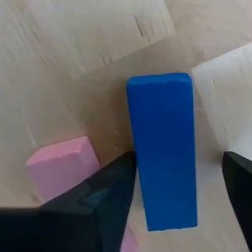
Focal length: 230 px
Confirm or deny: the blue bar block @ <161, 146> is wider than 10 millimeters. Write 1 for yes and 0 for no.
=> 1
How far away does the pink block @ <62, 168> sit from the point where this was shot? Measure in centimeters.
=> approx. 9.2 centimeters
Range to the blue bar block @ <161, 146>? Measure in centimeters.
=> approx. 8.6 centimeters
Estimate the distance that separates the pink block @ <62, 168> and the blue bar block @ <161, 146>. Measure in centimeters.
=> approx. 4.2 centimeters
